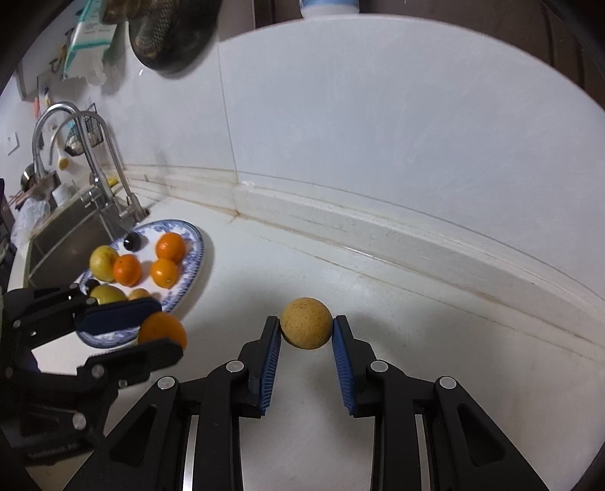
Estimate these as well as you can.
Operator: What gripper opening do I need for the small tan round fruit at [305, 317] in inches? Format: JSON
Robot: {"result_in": 1.0}
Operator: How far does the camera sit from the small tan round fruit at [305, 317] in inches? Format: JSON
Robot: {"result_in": 4.3}
